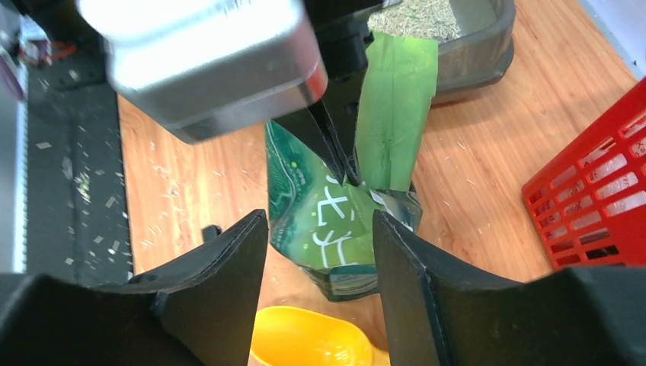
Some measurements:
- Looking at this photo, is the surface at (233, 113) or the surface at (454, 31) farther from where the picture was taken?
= surface at (454, 31)
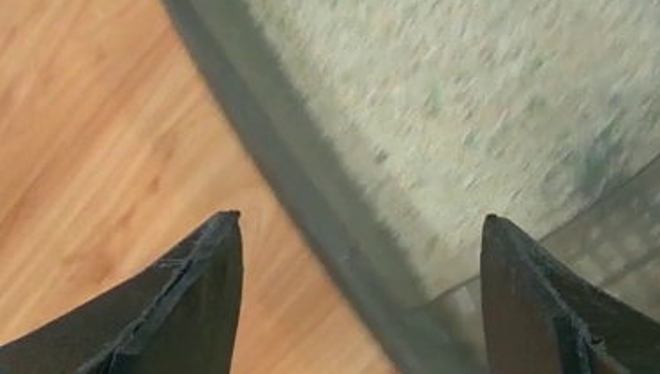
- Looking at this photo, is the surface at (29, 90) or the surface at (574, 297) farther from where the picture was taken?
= surface at (29, 90)
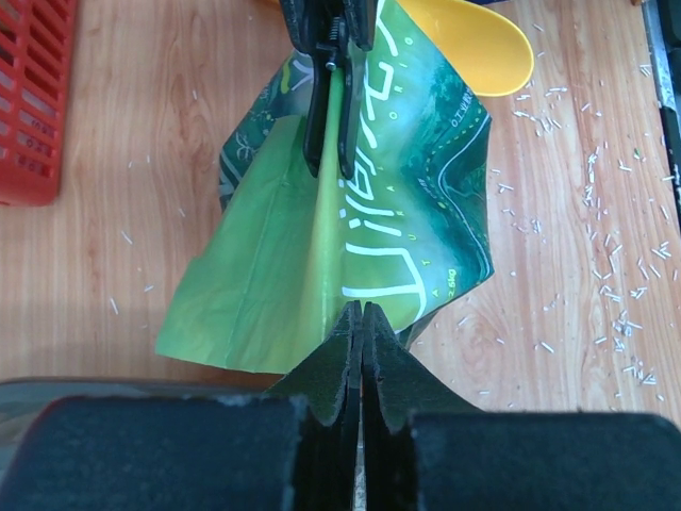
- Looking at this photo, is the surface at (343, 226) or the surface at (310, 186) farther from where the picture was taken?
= surface at (310, 186)
